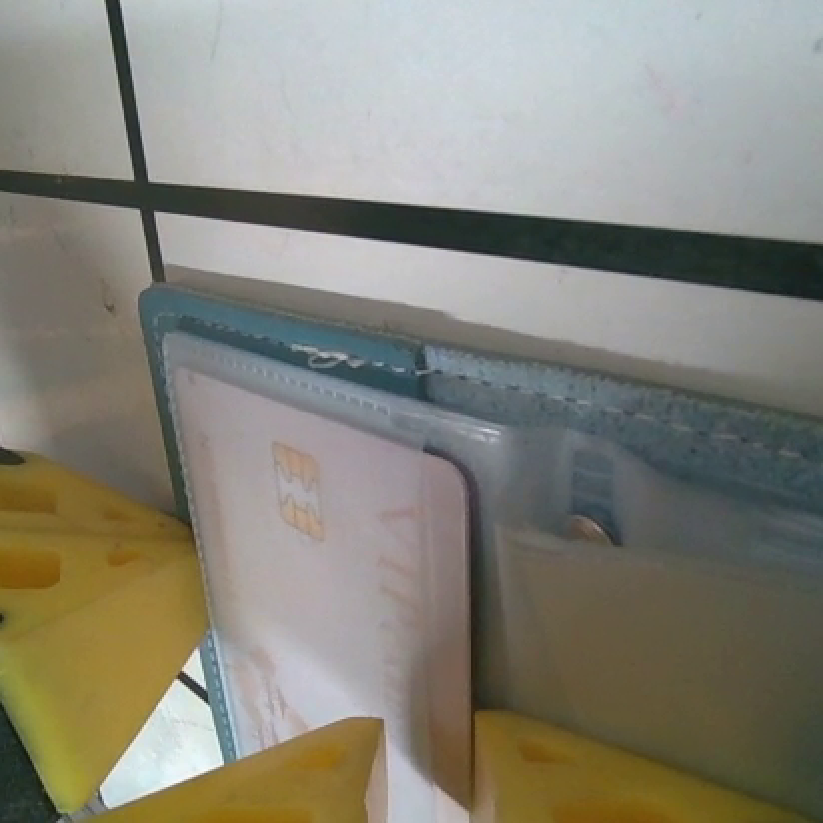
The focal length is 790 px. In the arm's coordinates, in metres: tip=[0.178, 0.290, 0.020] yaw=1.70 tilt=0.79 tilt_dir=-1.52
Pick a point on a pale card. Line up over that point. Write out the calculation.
Pale card: pixel (320, 578)
Spot straight below the gripper: (439, 746)
Gap right in the picture ≈ -0.021 m
Gap up in the picture ≈ 0.015 m
Picture right, in the arm's axes = (cos(yaw), sin(yaw)) = (cos(1.70), sin(1.70)) = (-0.129, 0.992)
Picture up, in the arm's axes = (-sin(yaw), cos(yaw)) = (-0.992, -0.129)
Move = gap right × picture right + gap up × picture up = -0.021 × (-0.129, 0.992) + 0.015 × (-0.992, -0.129) = (-0.012, -0.023) m
Goal = tip + move = (0.178, 0.290) + (-0.012, -0.023) = (0.166, 0.267) m
Distance to move = √((-0.012)² + (-0.023)²) = 0.026 m
Lined up already (within 0.02 m)? 0.026 ≥ 0.02, so no
